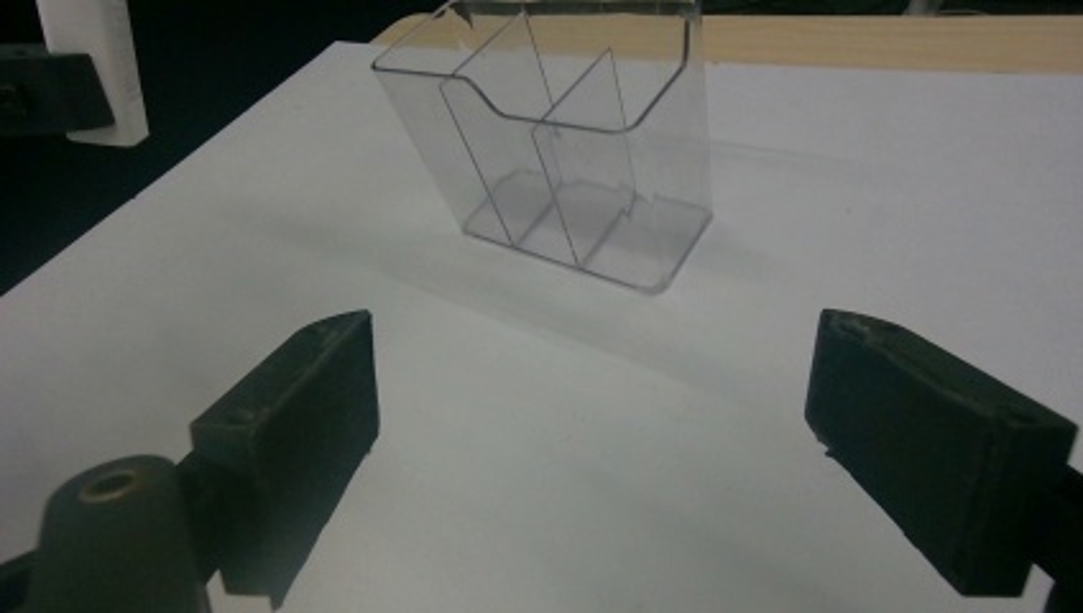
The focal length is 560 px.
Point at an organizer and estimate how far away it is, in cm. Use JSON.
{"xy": [555, 113], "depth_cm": 21.2}
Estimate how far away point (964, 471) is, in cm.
6.4
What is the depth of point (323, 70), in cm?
52.0
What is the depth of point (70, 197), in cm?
79.3
